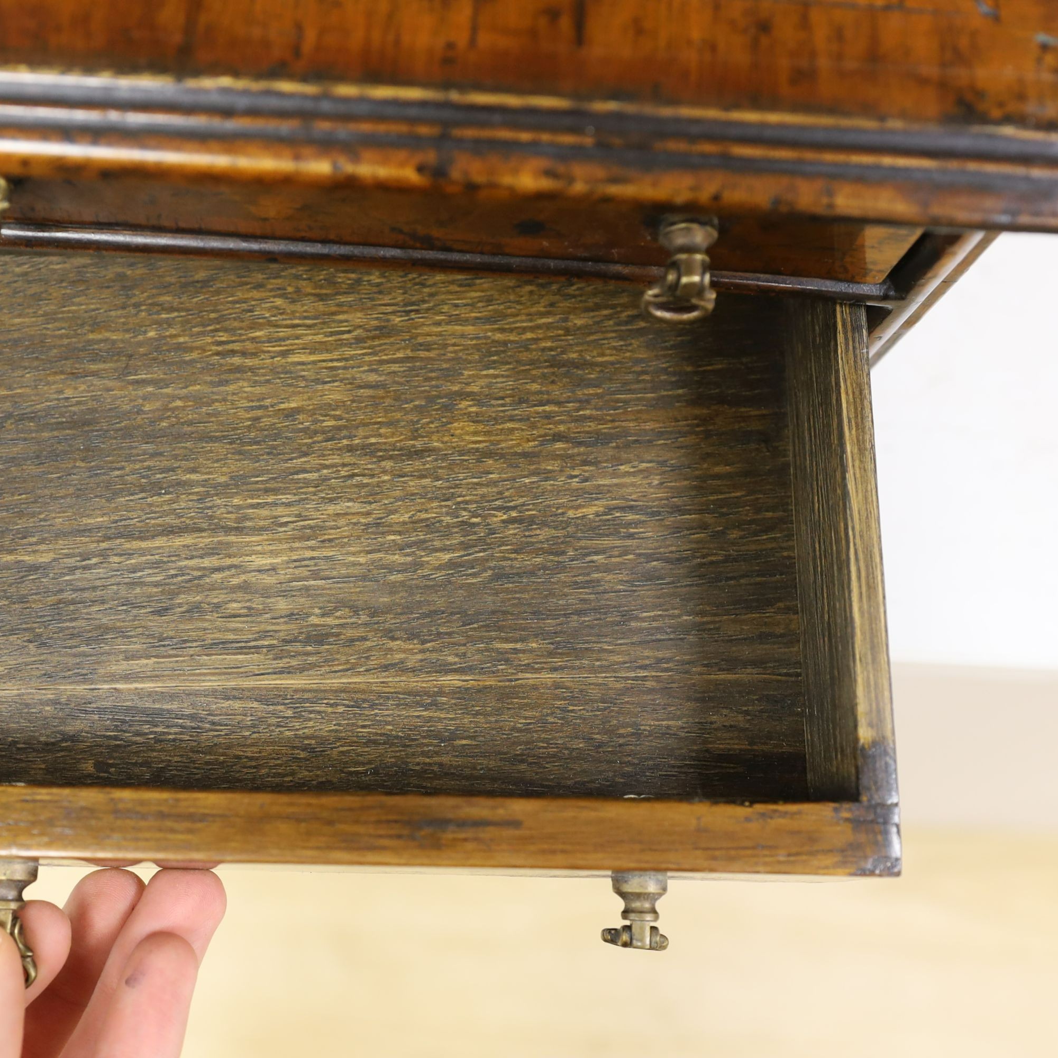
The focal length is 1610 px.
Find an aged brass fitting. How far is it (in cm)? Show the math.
Position in the image: (11, 903)
Endpoints: (3, 858), (27, 984)
Span in the image = sqrt((27 - 3)**2 + (984 - 858)**2) = 128 px
Physical span ~ 2.8 cm
Distance from the camera = focal length * physical span / span in the image = 1610 * 2.8 / 128 = 35.2 cm
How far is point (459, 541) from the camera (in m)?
0.39
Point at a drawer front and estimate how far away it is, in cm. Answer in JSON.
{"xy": [345, 222], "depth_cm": 33.2}
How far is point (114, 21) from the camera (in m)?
0.30
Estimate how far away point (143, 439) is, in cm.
39.0
